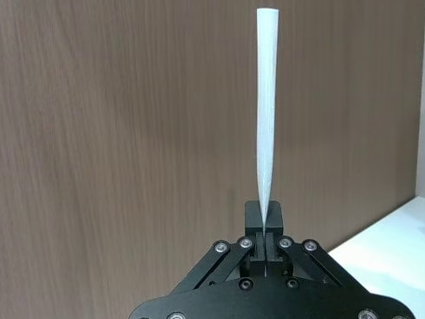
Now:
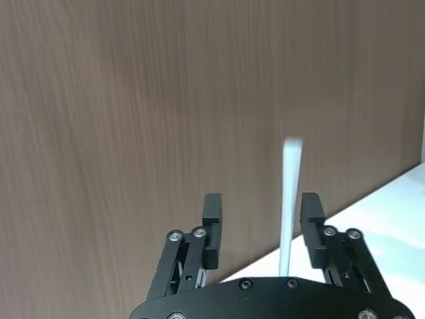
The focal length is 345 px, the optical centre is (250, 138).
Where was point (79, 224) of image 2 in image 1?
[74, 264]
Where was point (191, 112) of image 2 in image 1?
[189, 151]
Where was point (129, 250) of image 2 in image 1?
[122, 290]
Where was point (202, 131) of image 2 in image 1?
[200, 169]
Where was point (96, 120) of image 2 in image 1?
[95, 160]
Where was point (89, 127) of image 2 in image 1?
[88, 167]
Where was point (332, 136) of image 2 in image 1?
[327, 172]
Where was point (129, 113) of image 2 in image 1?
[128, 153]
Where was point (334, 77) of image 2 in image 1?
[330, 114]
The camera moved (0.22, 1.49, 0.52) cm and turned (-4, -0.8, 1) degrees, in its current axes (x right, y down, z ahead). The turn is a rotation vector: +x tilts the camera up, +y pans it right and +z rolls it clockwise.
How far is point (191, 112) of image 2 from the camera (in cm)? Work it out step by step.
Same point in image 1: (189, 151)
Lens distortion: small
Corrected for the turn = (189, 151) rotated by (4, 0.8, -1) degrees = (194, 128)
Shift in y = 128 − 112 = 16 px
Pixels from centre = 128 − 138 = -10 px
Depth = (focal length × move down − pixels from centre × move ahead) / shift = (345 × 1.49 − (-10) × 0.52) / 16 = (514.05 − (-5.2)) / 16 = 519.25 / 16 = 32.5 cm
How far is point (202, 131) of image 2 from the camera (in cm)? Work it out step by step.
Same point in image 1: (200, 169)
Lens distortion: small
Corrected for the turn = (200, 169) rotated by (4, 0.8, -1) degrees = (205, 146)
Shift in y = 146 − 131 = 15 px
Pixels from centre = 146 − 138 = 8 px
Depth = (focal length × move down − pixels from centre × move ahead) / shift = (345 × 1.49 − 8 × 0.52) / 15 = (514.05 − 4.16) / 15 = 509.89 / 15 = 34.0 cm
